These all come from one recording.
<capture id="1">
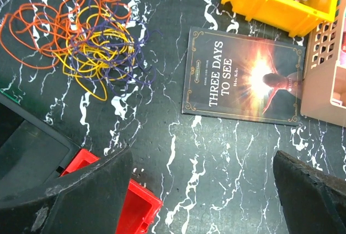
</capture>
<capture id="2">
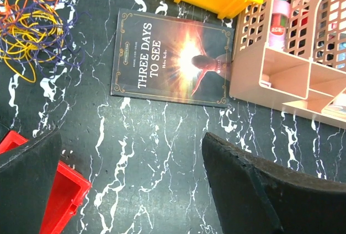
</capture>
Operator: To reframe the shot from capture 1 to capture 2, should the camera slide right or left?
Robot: Right.
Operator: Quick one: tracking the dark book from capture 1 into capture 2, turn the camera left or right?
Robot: Left.
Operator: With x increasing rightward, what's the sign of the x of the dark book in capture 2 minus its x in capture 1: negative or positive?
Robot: Negative.
